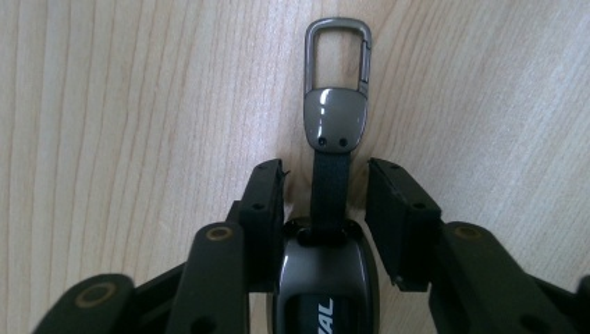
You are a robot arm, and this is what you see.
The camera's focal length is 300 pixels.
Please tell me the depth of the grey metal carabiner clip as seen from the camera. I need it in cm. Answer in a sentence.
I'd estimate 8.4 centimeters.

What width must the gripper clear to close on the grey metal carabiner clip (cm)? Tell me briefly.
Something like 2.1 centimeters.

